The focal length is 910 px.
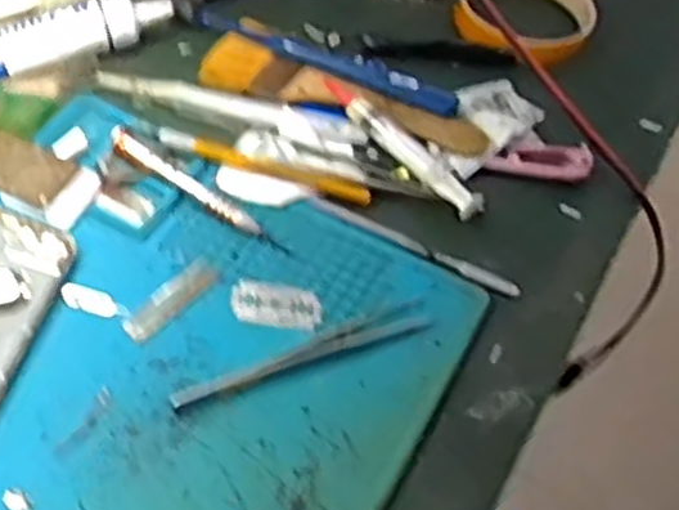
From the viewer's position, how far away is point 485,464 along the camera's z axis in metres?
0.420

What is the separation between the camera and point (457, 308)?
462 mm

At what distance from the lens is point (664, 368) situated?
48.32 inches

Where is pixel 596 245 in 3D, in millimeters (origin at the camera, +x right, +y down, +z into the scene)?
(123, -6, 504)

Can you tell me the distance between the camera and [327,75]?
1.766 ft

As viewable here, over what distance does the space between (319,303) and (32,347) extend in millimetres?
139

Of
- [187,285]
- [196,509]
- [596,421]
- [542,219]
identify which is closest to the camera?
[196,509]

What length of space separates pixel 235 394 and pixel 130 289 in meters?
0.074

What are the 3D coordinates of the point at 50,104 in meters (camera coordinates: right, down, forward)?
(-0.164, -0.086, 0.498)

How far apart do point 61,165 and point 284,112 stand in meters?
0.130

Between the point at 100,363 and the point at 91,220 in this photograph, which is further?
the point at 91,220

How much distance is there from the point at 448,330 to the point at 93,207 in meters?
0.185

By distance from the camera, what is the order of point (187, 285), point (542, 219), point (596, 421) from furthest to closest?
point (596, 421) → point (542, 219) → point (187, 285)

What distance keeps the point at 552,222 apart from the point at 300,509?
212 millimetres

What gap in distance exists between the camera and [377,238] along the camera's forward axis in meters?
0.486

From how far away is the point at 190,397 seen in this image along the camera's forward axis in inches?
15.99

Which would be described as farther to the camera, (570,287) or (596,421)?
(596,421)

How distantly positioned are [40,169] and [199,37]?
0.155m

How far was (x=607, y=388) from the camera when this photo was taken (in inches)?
49.54

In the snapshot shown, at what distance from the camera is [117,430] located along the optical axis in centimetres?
39.0

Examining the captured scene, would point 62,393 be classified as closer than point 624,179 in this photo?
Yes

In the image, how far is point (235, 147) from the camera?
510 millimetres

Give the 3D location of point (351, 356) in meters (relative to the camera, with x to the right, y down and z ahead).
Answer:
(0.003, 0.047, 0.440)
